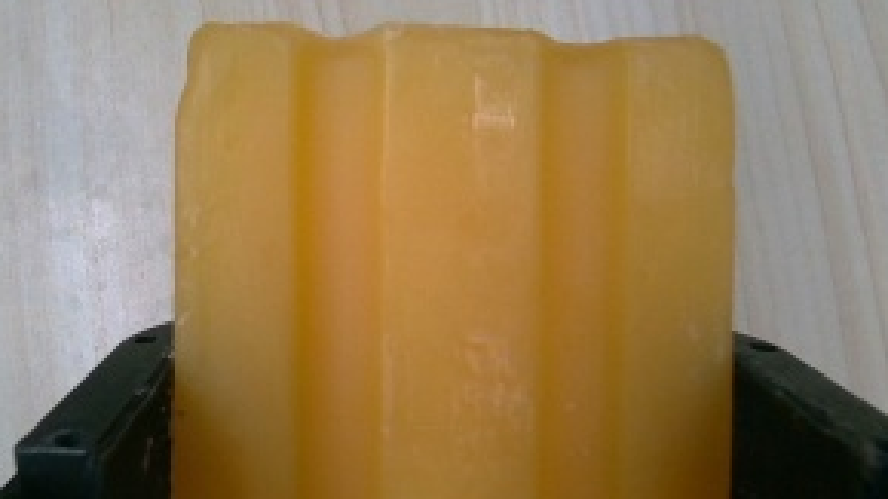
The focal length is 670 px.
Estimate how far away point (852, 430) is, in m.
0.067
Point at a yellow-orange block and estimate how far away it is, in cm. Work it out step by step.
Position in the image: (448, 341)
Endpoints: (176, 350), (730, 350)
Apparent span = 730 − 176 = 554 px
True span ≈ 6.6 cm
Depth = focal length × true span ÷ apparent span = 670 × 6.6 ÷ 554 = 8.0 cm
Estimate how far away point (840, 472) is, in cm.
6.6
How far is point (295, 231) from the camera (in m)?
0.078
